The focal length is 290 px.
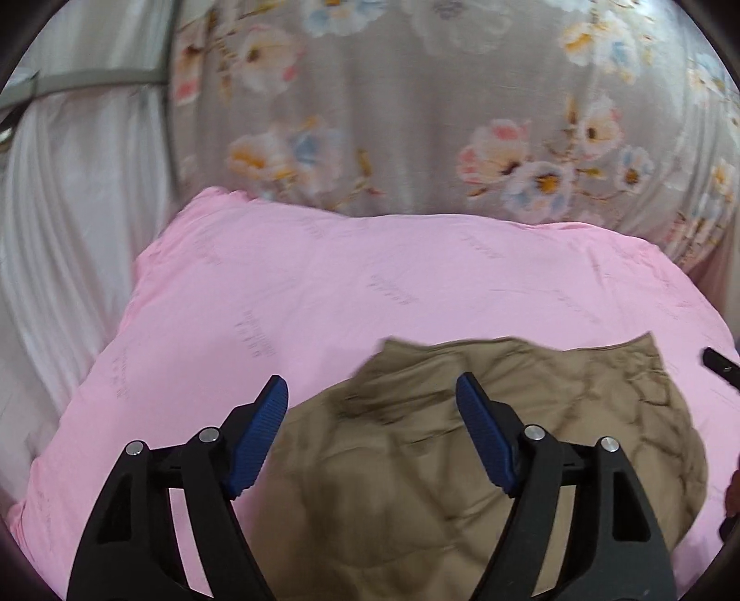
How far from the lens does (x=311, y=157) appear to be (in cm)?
57.0

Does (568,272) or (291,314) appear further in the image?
(568,272)

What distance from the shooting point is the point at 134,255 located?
40.8 cm

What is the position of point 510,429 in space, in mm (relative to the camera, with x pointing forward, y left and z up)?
(73, -43, -39)

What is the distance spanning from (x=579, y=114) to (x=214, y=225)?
85.5 centimetres

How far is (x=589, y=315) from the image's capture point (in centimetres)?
40.2

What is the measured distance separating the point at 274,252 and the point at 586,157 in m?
0.771

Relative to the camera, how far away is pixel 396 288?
465mm

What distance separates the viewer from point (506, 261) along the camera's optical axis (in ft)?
1.705

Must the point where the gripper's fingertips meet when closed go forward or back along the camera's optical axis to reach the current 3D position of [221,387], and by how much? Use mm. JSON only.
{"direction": "forward", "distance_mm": 159}

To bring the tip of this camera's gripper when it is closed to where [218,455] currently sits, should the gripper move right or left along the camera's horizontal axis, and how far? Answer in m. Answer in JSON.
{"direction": "left", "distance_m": 0.043}

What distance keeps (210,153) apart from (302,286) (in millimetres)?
446

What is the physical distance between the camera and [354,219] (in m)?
0.644

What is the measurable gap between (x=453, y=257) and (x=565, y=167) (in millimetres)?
417

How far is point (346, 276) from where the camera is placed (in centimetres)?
47.7

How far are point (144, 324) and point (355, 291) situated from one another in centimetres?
36.5

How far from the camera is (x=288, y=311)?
0.403 meters

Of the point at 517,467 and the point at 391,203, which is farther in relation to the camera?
the point at 391,203

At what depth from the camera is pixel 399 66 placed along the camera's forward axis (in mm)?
415

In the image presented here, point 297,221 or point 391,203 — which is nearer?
point 297,221

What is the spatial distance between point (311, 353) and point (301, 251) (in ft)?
0.730

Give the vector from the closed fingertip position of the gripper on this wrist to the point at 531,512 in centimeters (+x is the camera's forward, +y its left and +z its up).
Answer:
(-8.9, -3.6, -1.1)

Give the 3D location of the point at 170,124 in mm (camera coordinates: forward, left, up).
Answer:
(389, 404, 359)

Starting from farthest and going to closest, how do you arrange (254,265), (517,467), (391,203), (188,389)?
1. (391,203)
2. (254,265)
3. (188,389)
4. (517,467)

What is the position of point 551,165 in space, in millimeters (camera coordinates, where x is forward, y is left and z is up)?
(535, -446, 330)

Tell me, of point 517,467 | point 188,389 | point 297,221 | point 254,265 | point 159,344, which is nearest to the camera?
point 517,467

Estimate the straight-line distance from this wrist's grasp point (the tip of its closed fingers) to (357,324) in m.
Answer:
0.268
